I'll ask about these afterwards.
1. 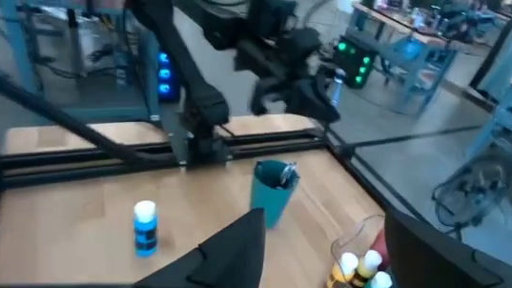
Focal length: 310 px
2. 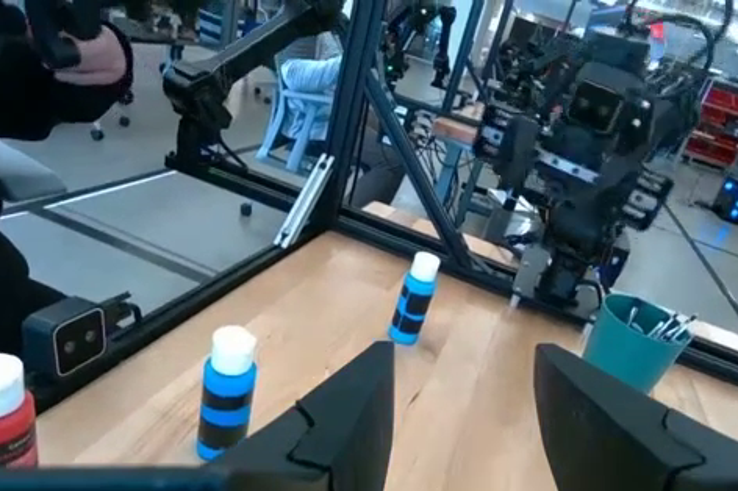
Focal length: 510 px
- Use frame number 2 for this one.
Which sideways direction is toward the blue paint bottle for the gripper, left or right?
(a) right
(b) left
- b
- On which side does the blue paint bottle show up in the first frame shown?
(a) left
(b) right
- a
